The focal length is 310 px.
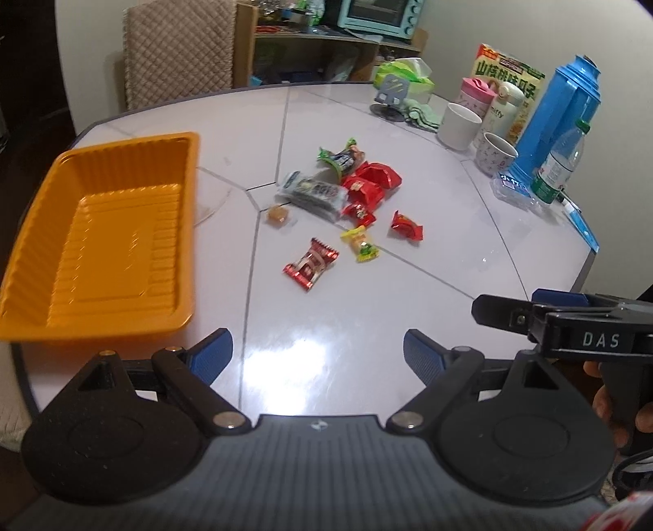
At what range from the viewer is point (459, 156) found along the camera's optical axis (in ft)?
1.927

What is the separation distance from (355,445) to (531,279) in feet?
1.566

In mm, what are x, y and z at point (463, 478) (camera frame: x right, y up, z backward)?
(26, -40, -40)

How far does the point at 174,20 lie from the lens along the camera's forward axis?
763 millimetres

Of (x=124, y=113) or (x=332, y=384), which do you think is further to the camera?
(x=124, y=113)

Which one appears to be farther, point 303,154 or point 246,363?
point 303,154

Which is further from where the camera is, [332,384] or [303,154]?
[303,154]

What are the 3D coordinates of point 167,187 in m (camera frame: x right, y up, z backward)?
(-0.207, 0.097, -0.372)

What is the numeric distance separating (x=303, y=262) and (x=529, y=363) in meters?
0.263

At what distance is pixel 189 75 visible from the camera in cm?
95.8

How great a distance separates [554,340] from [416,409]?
0.309 feet

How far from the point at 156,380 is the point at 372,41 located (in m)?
1.431

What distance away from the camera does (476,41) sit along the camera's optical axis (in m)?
0.958

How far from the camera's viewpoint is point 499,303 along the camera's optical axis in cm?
15.8

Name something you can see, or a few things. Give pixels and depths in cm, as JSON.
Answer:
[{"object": "silver packet", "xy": [312, 195], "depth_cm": 37.8}, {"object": "snack box", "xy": [508, 76], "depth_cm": 57.6}, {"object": "blue thermos", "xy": [557, 119], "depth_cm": 42.4}, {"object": "empty orange tray", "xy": [102, 241], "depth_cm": 30.1}, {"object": "green-ended bar", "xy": [341, 158], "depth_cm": 43.0}, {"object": "small brown sweet", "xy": [278, 215], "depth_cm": 36.0}]

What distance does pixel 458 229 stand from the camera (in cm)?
42.9

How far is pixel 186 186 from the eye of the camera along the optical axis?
288 millimetres

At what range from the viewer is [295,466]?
0.047 m
